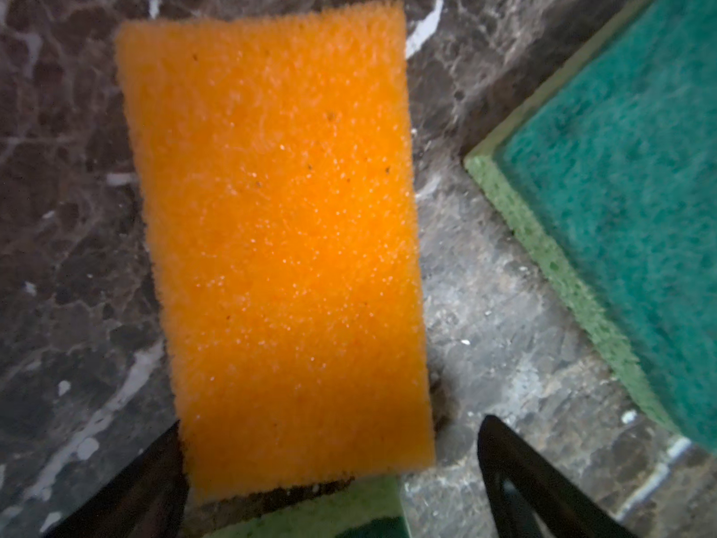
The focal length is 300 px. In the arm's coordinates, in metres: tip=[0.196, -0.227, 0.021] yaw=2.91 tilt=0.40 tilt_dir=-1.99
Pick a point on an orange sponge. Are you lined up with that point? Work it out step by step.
Orange sponge: at (267, 114)
Spot straight below the gripper: (336, 431)
Gap right in the image ≈ -0.018 m
Gap up in the image ≈ 0.086 m
Image right, in the arm's axes = (cos(yaw), sin(yaw)) = (cos(2.91), sin(2.91)) = (-0.973, 0.230)
Image up, in the arm's axes = (-sin(yaw), cos(yaw)) = (-0.230, -0.973)
Move = gap right * image right + gap up * image up = -0.018 * (-0.973, 0.230) + 0.086 * (-0.230, -0.973) = (-0.002, -0.088) m
Goal = tip + move = (0.196, -0.227) + (-0.002, -0.088) = (0.194, -0.315) m
Length of the move = sqrt((-0.002)^2 + (-0.088)^2) = 0.088 m
Lined up (within 0.02 m)? 0.088 >= 0.02, so no
